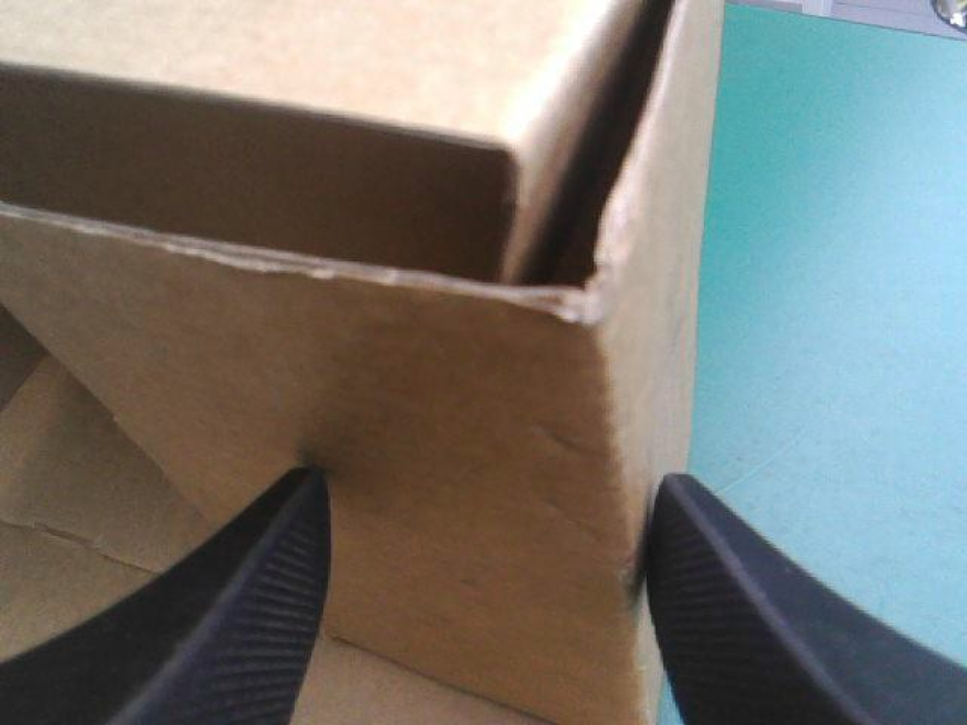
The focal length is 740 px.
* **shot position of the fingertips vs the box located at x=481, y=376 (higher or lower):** Lower.
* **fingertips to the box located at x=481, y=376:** Left by 1 millimetre, then up by 39 millimetres, then back by 28 millimetres.
